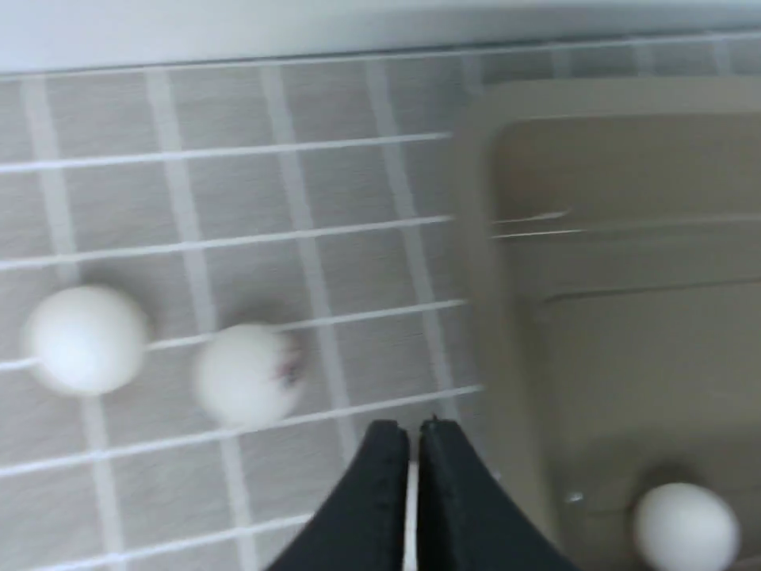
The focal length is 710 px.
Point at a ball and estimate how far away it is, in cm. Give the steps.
Location: (85, 330)
Edge pixels: (86, 286), (86, 395)
Span in the image = 395 − 286 = 109 px
Actual span ≈ 4.1 cm
Depth = focal length × actual span / span in the image = 710 × 4.1 / 109 = 26.7 cm
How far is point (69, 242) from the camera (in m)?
0.279
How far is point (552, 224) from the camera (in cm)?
33.2
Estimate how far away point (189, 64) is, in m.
0.306
